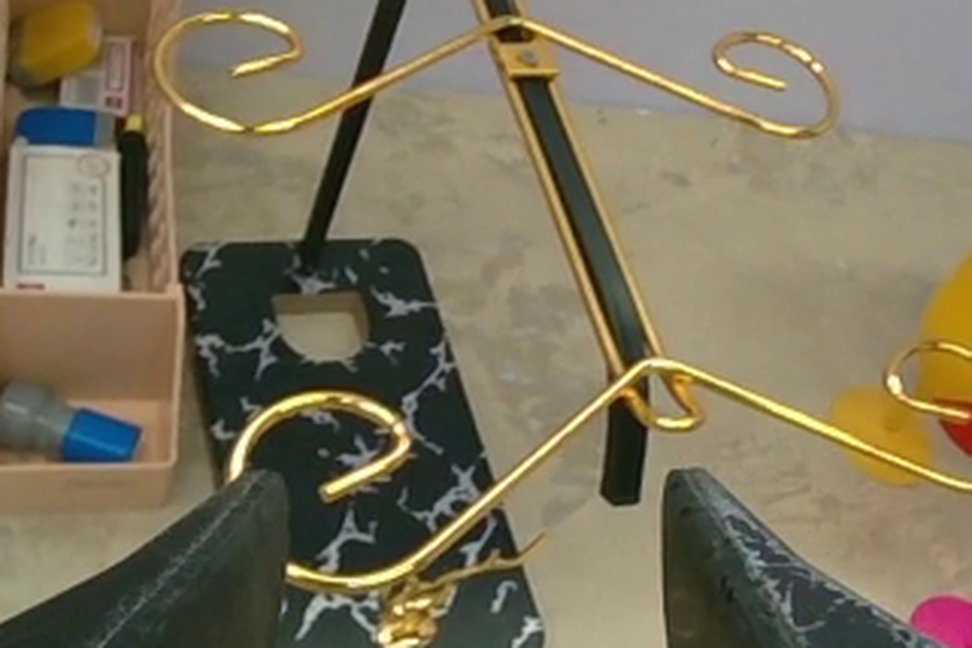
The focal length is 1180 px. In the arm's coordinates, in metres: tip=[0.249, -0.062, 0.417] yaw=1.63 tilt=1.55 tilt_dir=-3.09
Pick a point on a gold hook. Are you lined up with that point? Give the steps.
Gold hook: at (413, 628)
Where the gripper would land if lowered straight down: below the image
Gap right in the image ≈ 0.083 m
Gap up in the image ≈ 0.167 m
Image right, in the arm's axes = (cos(yaw), sin(yaw)) = (cos(1.63), sin(1.63)) = (-0.059, 0.998)
Image up, in the arm's axes = (-sin(yaw), cos(yaw)) = (-0.998, -0.059)
Move = gap right · image right + gap up · image up = 0.083 · (-0.059, 0.998) + 0.167 · (-0.998, -0.059) = (-0.172, 0.073) m
Target = tip + move = (0.249, -0.062) + (-0.172, 0.073) = (0.077, 0.011) m
Distance to move = √((-0.172)² + 0.073²) = 0.187 m
Lined up (within 0.02 m)? 0.187 ≥ 0.02, so no
